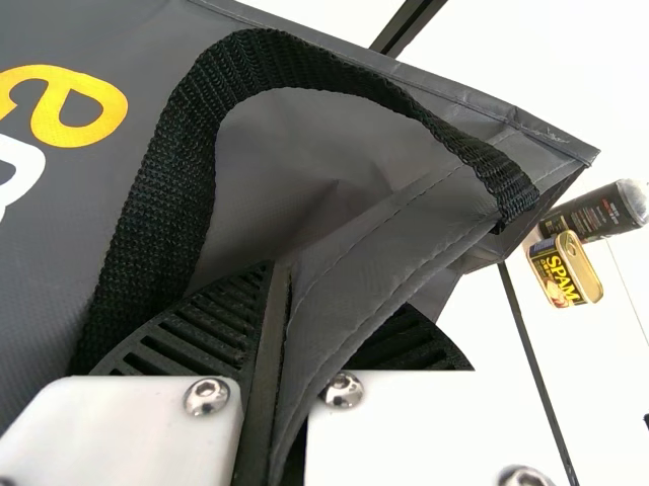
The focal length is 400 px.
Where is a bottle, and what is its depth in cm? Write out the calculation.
Position in the image: (611, 210)
Edges: (589, 193), (603, 237)
Apparent size = sqrt((603 - 589)^2 + (237 - 193)^2) = 46 px
Real size: about 6.1 cm
Distance from the camera = focal length * real size / apparent size = 400 * 6.1 / 46 = 53.0 cm
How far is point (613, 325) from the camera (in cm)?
58.2
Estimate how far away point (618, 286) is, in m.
0.625
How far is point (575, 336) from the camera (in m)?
0.530
